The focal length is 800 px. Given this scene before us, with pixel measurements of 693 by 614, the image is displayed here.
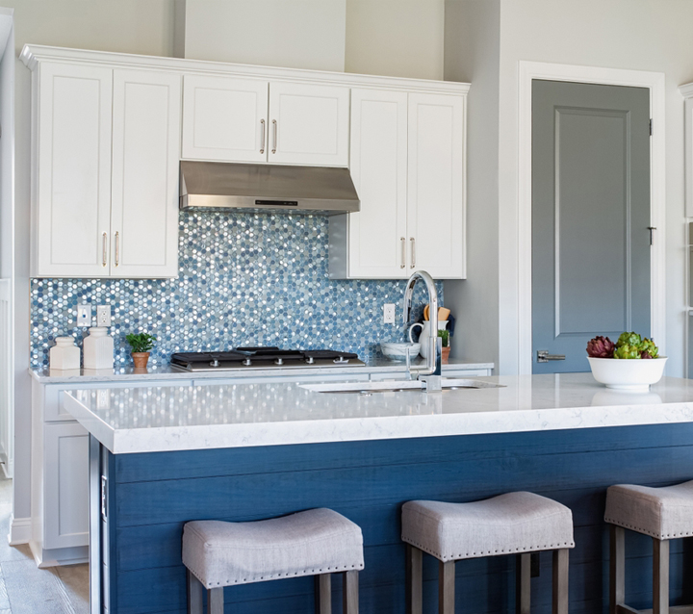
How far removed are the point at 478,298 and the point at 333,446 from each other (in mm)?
2417

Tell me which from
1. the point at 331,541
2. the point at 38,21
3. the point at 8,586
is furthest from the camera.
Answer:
the point at 38,21

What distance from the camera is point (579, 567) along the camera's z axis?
2590 millimetres

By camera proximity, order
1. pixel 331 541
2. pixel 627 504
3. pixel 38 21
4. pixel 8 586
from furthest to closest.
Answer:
pixel 38 21
pixel 8 586
pixel 627 504
pixel 331 541

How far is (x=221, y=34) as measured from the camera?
423 centimetres

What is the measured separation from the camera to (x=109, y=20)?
4297mm

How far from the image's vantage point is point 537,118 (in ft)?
14.4

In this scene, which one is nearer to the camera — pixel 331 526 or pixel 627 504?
pixel 331 526

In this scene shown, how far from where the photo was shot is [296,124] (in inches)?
168

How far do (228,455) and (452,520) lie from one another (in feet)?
2.05

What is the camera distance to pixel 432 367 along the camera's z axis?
2645 mm

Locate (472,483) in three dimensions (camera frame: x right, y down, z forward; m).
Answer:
(0.38, 0.54, 2.45)

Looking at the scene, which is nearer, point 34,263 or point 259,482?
point 259,482

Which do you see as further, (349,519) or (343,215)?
(343,215)

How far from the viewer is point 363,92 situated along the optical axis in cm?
439

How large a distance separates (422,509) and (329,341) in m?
2.51

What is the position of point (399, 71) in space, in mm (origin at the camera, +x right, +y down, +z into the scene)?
(326, -1438, 4887)

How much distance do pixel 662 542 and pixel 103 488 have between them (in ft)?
5.22

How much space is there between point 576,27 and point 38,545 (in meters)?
3.89

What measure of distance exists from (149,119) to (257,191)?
0.65 meters

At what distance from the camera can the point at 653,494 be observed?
2.35 m

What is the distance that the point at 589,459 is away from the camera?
2.58m

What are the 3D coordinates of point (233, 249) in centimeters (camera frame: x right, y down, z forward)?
(-63, -32, 447)
